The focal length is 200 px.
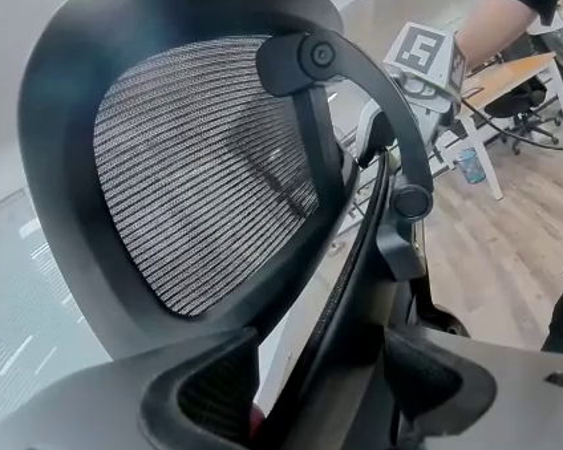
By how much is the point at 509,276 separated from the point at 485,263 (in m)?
0.16

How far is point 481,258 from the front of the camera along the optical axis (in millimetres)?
749

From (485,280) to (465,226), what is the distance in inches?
18.97

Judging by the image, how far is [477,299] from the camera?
63.5 centimetres

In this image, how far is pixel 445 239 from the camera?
1.06 meters

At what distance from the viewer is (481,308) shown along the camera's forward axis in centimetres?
59.0

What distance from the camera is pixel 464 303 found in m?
0.68

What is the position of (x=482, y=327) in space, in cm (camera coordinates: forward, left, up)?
(53.3, -84.5, -45.7)

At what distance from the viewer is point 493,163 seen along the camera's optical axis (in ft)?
3.61

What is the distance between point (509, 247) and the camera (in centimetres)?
63.2

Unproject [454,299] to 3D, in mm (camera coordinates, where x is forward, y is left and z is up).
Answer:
(740, -863, -388)

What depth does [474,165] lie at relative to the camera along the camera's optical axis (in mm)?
1093

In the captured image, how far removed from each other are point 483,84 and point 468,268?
1234mm

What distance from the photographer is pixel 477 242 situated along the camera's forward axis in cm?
83.0

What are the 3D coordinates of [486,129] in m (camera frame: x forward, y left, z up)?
(1.337, -2.137, 1.089)
